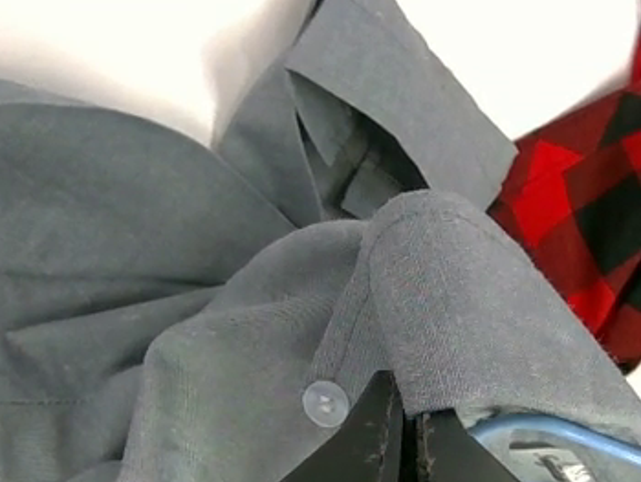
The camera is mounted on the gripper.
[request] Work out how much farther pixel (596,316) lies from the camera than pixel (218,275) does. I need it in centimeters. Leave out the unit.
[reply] 7.5
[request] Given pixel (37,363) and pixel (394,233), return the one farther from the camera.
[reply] pixel (37,363)
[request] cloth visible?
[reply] Yes.
